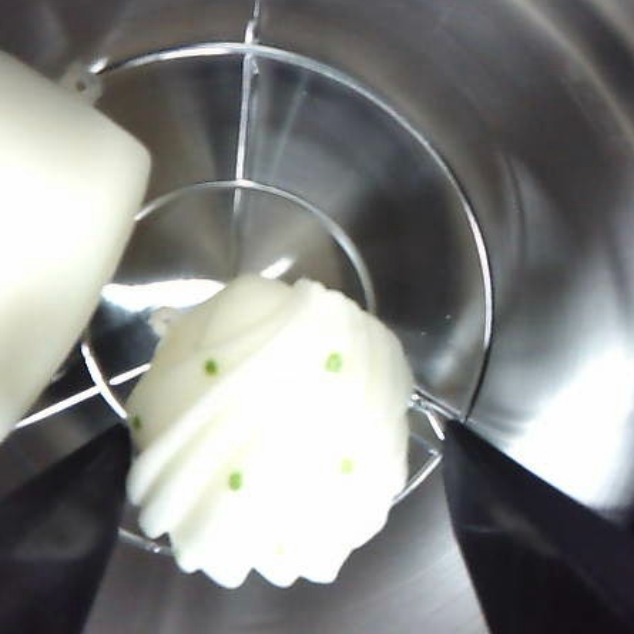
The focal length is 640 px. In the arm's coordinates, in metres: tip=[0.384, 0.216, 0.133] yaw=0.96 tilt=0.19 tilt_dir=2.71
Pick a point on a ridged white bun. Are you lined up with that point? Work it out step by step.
Ridged white bun: pixel (260, 378)
Spot straight below the gripper: (290, 444)
Offset right in the image: about -0.005 m
Offset up in the image: about 0.020 m
Image right, in the arm's axes = (cos(yaw), sin(yaw)) = (cos(0.96), sin(0.96)) = (0.574, 0.819)
Image up, in the arm's axes = (-sin(yaw), cos(yaw)) = (-0.819, 0.574)
Move = offset right * image right + offset up * image up = -0.005 * (0.574, 0.819) + 0.020 * (-0.819, 0.574) = (-0.019, 0.007) m
Target = tip + move = (0.384, 0.216) + (-0.019, 0.007) = (0.365, 0.223) m
Distance to move = sqrt((-0.019)^2 + 0.007^2) = 0.02025 m
Lined up (within 0.02 m)? 0.02025 >= 0.02, so no
